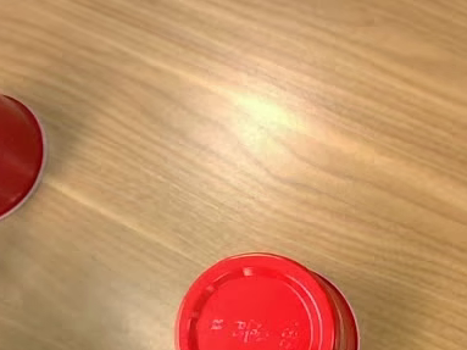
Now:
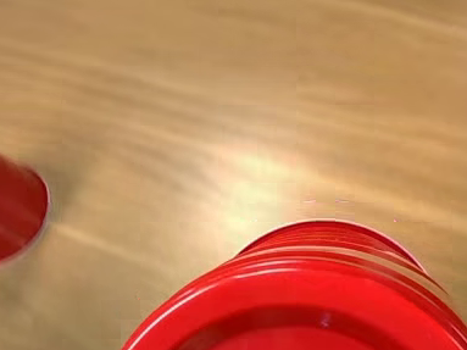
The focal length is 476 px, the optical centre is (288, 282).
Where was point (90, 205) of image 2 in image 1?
[95, 159]
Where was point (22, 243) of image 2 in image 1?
[12, 199]
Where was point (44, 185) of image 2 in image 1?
[39, 129]
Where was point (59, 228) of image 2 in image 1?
[54, 184]
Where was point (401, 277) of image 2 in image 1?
moved
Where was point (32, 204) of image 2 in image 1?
[25, 152]
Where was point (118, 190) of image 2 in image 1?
[131, 144]
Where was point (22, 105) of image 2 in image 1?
[13, 17]
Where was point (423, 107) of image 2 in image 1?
out of view
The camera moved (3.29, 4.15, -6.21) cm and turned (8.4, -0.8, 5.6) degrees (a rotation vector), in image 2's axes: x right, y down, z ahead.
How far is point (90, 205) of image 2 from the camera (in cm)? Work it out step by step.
Match in image 1: (95, 159)
Lens distortion: small
Without the rotation = (95, 159) rotated by (-8.4, 0.8, -5.6) degrees = (100, 250)
Disparity in y = 250 - 205 = 45 px
Pixels from centre = 250 - 282 = -32 px
Depth = (focal length · move down - pixels from centre · move ahead) / disparity = (476 · 4.15 - (-32) · (-6.21)) / 45 = (1975.4 - 198.72) / 45 = 1776.68 / 45 = 39.5 cm
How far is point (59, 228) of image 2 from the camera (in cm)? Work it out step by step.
Match in image 1: (54, 184)
Lens distortion: small
Without the rotation = (54, 184) rotated by (-8.4, 0.8, -5.6) degrees = (61, 278)
Disparity in y = 278 - 228 = 50 px
Pixels from centre = 278 - 282 = -4 px
Depth = (focal length · move down - pixels from centre · move ahead) / disparity = (476 · 4.15 - (-4) · (-6.21)) / 50 = (1975.4 - 24.84) / 50 = 1950.56 / 50 = 39.0 cm
